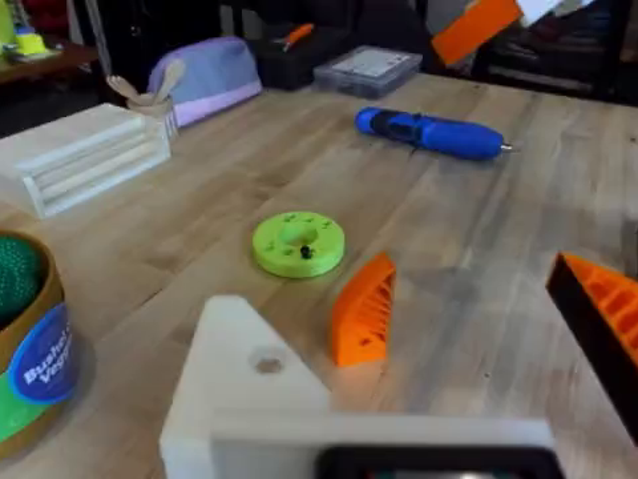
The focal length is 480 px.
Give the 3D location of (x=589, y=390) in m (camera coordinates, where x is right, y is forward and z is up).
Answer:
(0.196, 0.346, -0.110)

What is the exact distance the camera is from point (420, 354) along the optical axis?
374 millimetres

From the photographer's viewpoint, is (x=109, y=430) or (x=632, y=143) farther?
(x=632, y=143)

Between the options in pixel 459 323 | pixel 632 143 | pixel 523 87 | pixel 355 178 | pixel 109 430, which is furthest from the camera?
pixel 523 87

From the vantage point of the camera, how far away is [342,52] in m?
0.94

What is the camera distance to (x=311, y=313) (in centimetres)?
41.1

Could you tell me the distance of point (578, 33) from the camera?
5.097 ft

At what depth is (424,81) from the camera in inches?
35.93

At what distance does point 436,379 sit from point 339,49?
746 millimetres

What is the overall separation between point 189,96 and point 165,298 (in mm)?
393

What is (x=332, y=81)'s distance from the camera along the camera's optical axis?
850 mm

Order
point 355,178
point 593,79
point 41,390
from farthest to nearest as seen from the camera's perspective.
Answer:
point 593,79 > point 355,178 > point 41,390

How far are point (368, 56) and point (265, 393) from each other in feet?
2.96

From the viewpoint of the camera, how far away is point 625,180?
603 millimetres

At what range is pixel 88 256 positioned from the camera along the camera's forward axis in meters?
0.47

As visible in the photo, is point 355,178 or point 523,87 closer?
point 355,178

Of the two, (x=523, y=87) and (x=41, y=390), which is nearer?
(x=41, y=390)

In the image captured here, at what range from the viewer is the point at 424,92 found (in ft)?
2.83

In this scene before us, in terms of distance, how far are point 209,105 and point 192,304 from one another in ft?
1.38

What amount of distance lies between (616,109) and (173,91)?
2.330 ft

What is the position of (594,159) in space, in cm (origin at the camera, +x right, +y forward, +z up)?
(37.5, 65.2, 10.9)

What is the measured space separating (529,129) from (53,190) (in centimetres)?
65.0

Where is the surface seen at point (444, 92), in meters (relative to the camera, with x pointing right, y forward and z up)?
(0.225, 0.865, 0.263)
